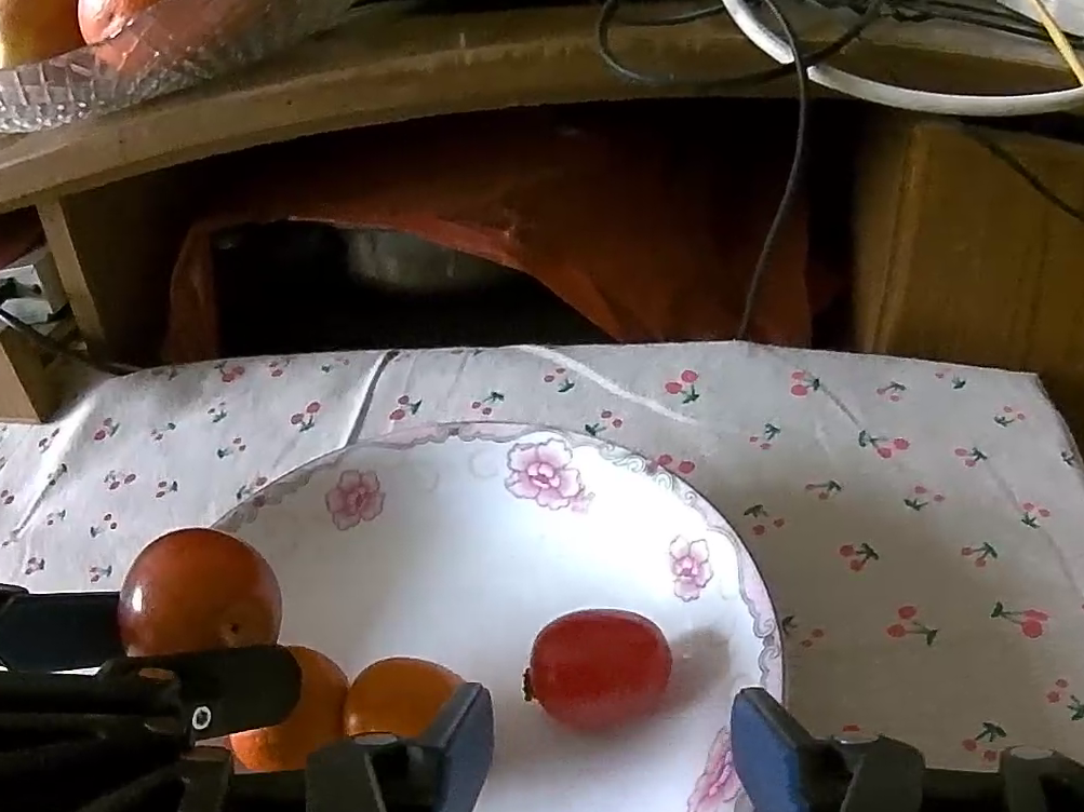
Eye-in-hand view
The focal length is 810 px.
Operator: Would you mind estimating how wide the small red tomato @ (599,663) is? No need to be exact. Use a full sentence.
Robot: The small red tomato @ (599,663) measures 34 millimeters across.
